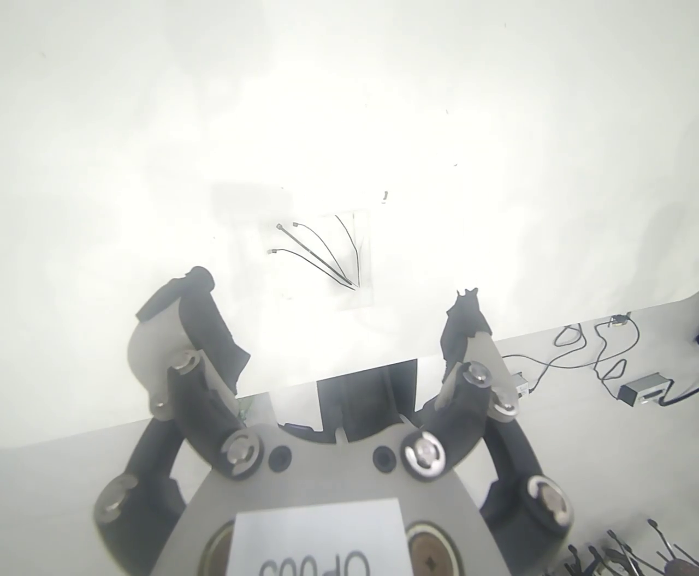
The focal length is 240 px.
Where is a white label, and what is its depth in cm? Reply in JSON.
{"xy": [353, 539], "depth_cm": 4.7}
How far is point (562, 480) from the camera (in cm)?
187.4
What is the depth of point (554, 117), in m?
0.24
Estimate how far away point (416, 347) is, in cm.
31.8
